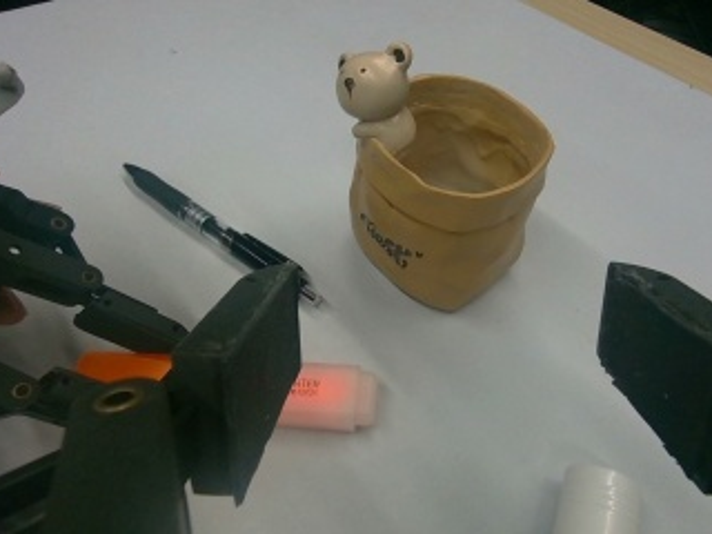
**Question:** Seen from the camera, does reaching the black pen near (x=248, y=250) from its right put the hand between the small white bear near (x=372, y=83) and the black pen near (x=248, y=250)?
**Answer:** yes

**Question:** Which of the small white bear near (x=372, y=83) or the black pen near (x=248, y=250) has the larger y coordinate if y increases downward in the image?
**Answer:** the black pen

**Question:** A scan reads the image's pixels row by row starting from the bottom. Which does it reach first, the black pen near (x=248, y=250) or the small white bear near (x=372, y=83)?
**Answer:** the black pen

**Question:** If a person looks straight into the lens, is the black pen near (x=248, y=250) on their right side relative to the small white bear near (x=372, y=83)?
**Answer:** yes

